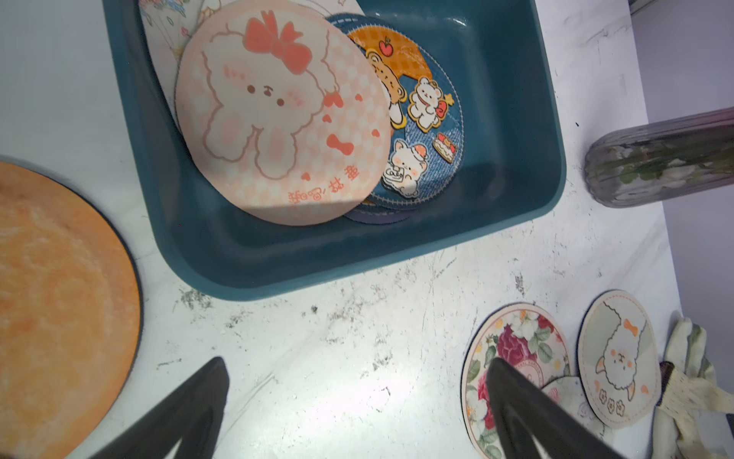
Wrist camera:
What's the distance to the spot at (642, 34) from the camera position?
448 mm.
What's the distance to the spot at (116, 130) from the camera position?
203 mm.
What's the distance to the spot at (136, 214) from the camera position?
204 mm.
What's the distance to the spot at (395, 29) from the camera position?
273 mm.
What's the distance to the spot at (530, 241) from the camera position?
334 mm.
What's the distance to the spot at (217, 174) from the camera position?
211 mm.
